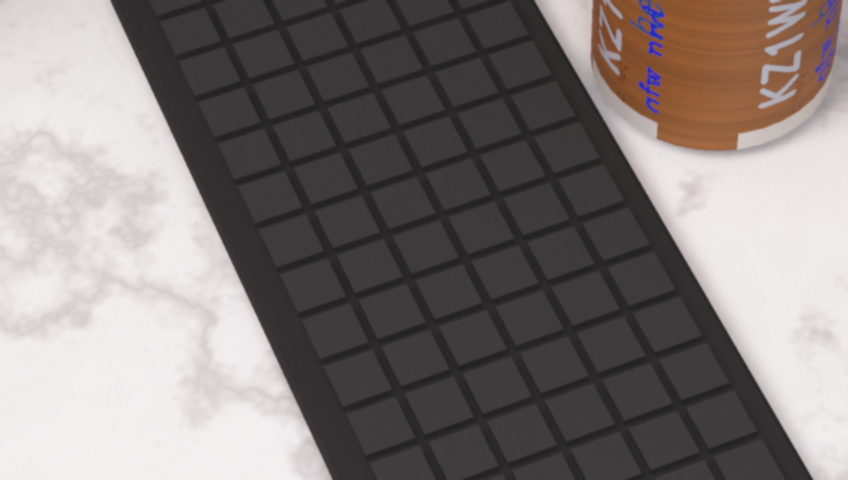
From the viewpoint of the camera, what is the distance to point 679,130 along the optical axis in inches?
37.53

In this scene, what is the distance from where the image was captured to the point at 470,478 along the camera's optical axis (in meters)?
0.873

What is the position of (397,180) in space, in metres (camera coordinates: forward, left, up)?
(0.943, 0.009, 0.019)

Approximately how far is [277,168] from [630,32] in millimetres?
121

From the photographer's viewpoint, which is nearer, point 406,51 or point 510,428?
point 510,428

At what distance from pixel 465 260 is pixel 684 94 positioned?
0.292 feet

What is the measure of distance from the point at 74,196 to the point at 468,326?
0.145 meters

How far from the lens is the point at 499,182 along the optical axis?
0.938 m

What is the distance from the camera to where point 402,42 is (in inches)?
38.38

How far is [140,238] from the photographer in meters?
0.949

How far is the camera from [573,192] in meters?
0.935

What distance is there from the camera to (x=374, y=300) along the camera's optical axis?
0.912 m

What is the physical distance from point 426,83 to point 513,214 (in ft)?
0.201

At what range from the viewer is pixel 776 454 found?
0.878 m

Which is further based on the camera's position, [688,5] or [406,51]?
[406,51]

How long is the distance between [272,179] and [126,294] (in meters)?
0.059

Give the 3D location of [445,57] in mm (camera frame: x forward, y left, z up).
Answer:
(970, -7, 60)

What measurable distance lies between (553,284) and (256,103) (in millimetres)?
121

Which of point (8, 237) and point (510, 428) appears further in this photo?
point (8, 237)

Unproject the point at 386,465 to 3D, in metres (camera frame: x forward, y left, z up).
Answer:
(0.875, 0.011, -0.067)

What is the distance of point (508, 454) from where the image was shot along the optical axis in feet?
2.875
